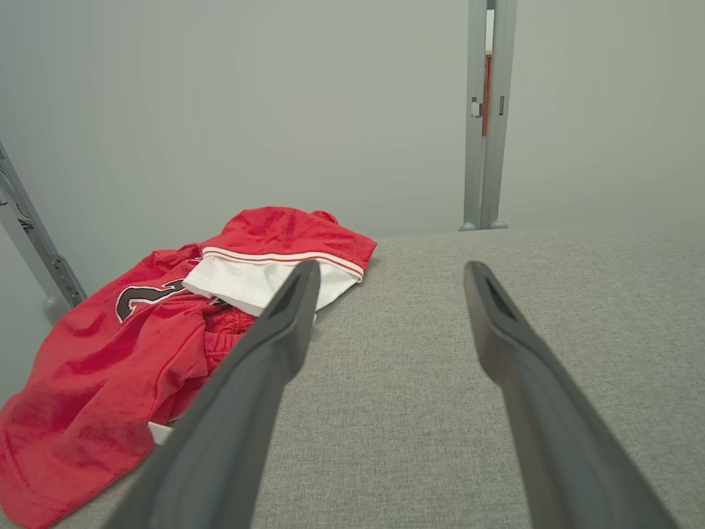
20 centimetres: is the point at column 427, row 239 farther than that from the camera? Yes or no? Yes
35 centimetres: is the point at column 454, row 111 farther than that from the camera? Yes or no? Yes
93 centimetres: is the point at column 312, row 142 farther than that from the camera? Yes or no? No
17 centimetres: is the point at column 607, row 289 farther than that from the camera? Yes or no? Yes
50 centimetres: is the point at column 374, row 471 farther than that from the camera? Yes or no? No
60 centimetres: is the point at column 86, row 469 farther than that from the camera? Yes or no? No
